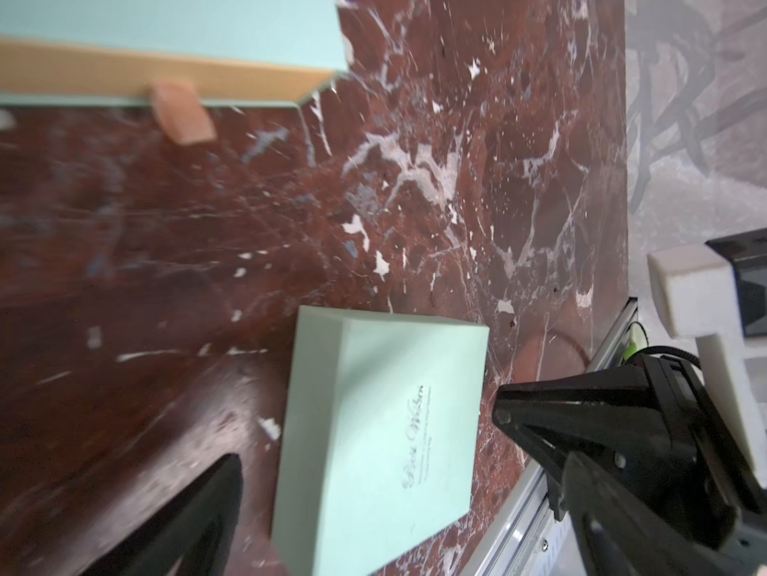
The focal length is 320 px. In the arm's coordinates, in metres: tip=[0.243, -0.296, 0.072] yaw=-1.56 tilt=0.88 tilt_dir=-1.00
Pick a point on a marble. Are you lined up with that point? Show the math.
Marble: pixel (137, 258)
Going straight down, the gripper lands at: (352, 439)
Error right in the picture ≈ -0.052 m
Error up in the picture ≈ 0.059 m
Picture right, in the arm's axes = (cos(yaw), sin(yaw)) = (cos(-1.56), sin(-1.56)) = (0.011, -1.000)
Picture up, in the arm's axes = (-sin(yaw), cos(yaw)) = (1.000, 0.011)
Move = error right · picture right + error up · picture up = -0.052 · (0.011, -1.000) + 0.059 · (1.000, 0.011) = (0.058, 0.053) m
New position = tip + move = (0.243, -0.296) + (0.058, 0.053) = (0.301, -0.243) m
Length of the move = √(0.058² + 0.053²) = 0.079 m
Lined up (within 0.02 m)? 0.079 ≥ 0.02, so no
